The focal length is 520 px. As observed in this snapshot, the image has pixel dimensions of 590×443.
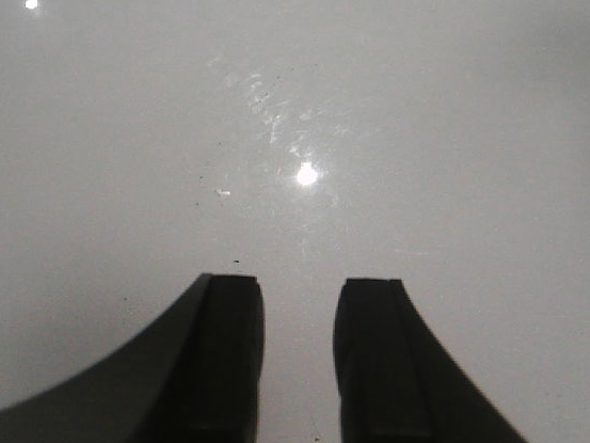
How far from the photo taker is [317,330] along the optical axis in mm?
309

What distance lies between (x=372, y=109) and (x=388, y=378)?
1.009 ft

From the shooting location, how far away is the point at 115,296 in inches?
13.43

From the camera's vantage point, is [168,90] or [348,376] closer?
[348,376]

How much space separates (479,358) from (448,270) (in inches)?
2.01

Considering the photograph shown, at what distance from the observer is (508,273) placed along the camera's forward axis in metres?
0.305

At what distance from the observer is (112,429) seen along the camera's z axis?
2.56 inches

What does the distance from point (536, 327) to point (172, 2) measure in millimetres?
384

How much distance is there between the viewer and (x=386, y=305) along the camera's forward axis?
0.341 ft

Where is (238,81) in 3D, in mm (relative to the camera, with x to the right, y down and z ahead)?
(-44, -109, 403)

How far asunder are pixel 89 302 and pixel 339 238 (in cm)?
16.6

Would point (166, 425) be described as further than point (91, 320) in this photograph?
No

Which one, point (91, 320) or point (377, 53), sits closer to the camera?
point (91, 320)

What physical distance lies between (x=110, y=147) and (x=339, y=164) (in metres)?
0.175

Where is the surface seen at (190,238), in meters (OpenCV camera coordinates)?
(-0.069, 0.011, 0.350)

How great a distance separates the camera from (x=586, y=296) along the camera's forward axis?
11.50 inches

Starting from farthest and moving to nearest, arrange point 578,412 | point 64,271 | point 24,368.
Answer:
1. point 64,271
2. point 24,368
3. point 578,412

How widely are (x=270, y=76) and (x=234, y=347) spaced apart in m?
0.336

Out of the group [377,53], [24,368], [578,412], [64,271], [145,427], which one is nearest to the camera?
[145,427]

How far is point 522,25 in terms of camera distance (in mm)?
380

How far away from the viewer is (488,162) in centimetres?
33.7

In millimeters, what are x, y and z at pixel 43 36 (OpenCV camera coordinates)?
(-223, -164, 463)

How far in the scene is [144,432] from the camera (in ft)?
0.221
